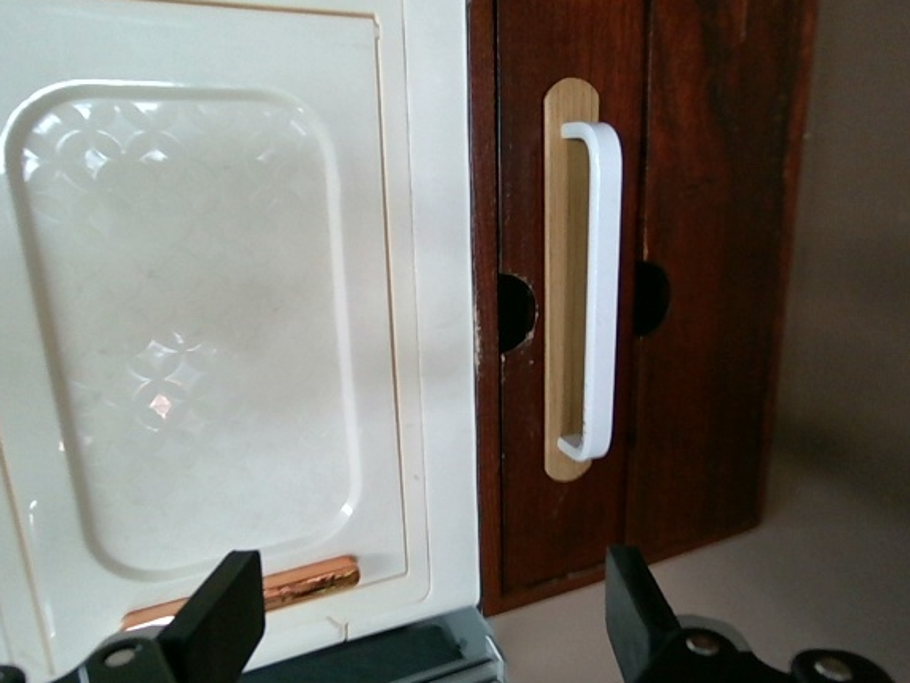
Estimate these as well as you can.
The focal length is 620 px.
In the direction the gripper is pointing, how far off is the white handle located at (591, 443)? I need it in m. -> 0.142 meters.
Please report the left/right offset of the white handle from the gripper. I need it in m. -> Right by 0.071 meters.
